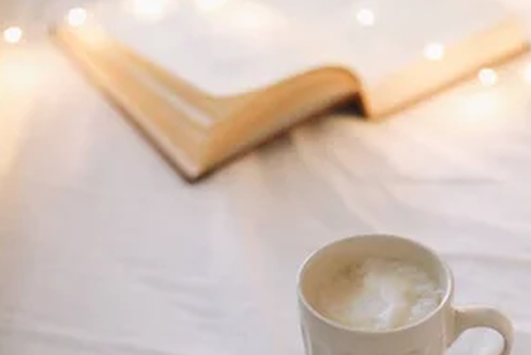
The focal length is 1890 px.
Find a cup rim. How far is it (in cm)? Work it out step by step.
Location: (383, 237)
Edge pixels: (299, 286), (453, 282)
Apparent size = sqrt((453 - 299)^2 + (286 - 282)^2) = 154 px
True size: about 8.4 cm
Depth = focal length * true size / apparent size = 1890 * 8.4 / 154 = 103.1 cm
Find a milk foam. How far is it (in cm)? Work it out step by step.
Location: (378, 293)
Edge pixels: (312, 299), (441, 292)
Apparent size = sqrt((441 - 312)^2 + (299 - 292)^2) = 129 px
True size: about 7.1 cm
Depth = focal length * true size / apparent size = 1890 * 7.1 / 129 = 104.0 cm
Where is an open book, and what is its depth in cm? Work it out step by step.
Location: (282, 34)
Edge pixels: (79, 64), (496, 0)
Apparent size = sqrt((496 - 79)^2 + (64 - 0)^2) = 422 px
True size: about 30.1 cm
Depth = focal length * true size / apparent size = 1890 * 30.1 / 422 = 134.8 cm
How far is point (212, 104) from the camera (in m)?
1.256
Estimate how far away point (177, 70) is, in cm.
129.0
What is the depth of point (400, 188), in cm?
125.5
